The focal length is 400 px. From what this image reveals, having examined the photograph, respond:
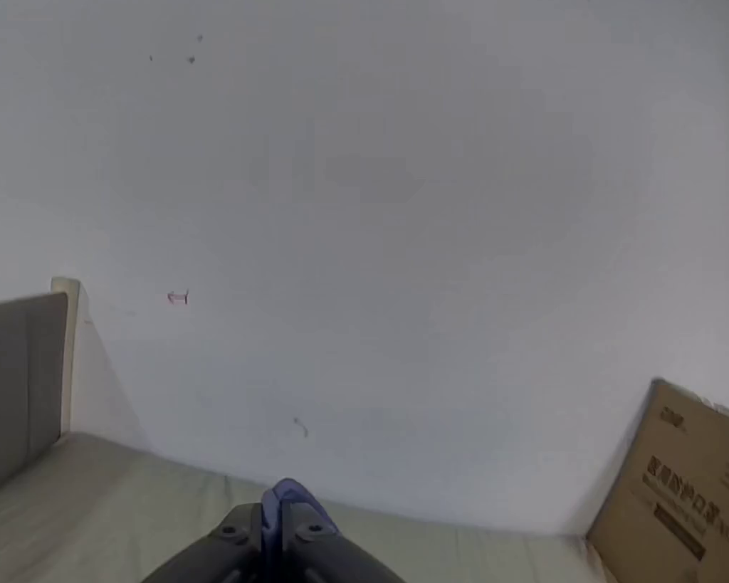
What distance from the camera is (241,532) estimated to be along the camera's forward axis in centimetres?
8.0

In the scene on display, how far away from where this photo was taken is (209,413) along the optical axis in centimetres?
84.2

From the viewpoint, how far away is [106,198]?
2.552 feet

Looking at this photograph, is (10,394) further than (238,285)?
No

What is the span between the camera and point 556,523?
96.1 cm

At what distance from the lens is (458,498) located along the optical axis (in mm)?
918

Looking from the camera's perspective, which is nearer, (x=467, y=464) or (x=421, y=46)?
(x=421, y=46)

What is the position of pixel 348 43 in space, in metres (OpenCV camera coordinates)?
(-0.008, -0.557, 0.816)

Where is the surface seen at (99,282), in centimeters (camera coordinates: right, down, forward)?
(-60.0, -3.4, 79.0)

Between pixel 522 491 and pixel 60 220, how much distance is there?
1.341 m

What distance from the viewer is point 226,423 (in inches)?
33.37

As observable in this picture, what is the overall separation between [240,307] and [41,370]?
459mm

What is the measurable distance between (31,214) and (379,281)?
2.806 ft

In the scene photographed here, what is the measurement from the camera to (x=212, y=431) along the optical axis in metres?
0.844

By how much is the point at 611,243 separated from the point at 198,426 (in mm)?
1091

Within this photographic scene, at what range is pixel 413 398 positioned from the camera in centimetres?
88.8

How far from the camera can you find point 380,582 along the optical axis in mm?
65

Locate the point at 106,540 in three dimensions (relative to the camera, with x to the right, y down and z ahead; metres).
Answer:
(-0.422, 0.424, 0.496)

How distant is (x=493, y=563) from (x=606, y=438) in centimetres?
46.4

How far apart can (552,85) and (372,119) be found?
467 millimetres

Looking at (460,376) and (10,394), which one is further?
(460,376)
